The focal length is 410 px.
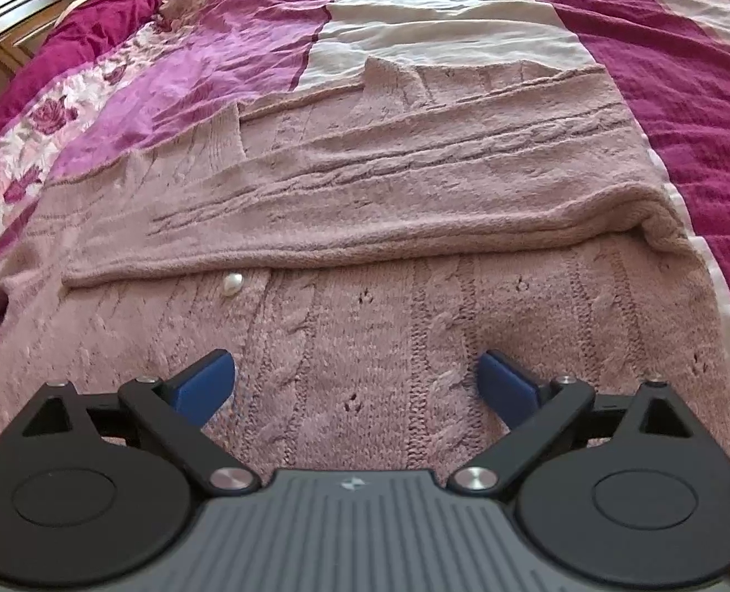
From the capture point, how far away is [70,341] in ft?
0.727

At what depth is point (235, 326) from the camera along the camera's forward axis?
0.190m

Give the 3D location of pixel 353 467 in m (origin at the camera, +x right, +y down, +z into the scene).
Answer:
(-0.004, 0.062, 0.141)

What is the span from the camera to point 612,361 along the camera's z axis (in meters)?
0.138

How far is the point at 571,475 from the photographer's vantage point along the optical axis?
5.5 centimetres

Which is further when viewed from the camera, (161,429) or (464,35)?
(464,35)

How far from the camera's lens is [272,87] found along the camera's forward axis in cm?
40.1

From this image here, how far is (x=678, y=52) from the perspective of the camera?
0.248 meters

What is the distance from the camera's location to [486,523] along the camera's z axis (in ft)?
0.160

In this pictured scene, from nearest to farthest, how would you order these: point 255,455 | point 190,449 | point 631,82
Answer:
point 190,449, point 255,455, point 631,82

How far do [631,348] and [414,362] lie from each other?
8.8 centimetres

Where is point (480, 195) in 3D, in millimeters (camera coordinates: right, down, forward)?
(60, -51, 203)

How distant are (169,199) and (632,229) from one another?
0.310 meters

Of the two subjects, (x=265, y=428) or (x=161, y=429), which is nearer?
(x=161, y=429)

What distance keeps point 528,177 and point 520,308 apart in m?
0.084

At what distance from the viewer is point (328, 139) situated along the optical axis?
0.872ft

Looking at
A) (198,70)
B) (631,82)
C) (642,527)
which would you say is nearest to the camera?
(642,527)

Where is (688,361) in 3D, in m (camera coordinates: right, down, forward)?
(0.125, 0.029, 0.123)

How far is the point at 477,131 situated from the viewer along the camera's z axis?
237 millimetres

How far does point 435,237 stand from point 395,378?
69 millimetres

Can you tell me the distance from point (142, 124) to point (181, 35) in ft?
2.038

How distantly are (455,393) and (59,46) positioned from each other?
1.180m

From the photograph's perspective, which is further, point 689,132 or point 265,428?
point 689,132
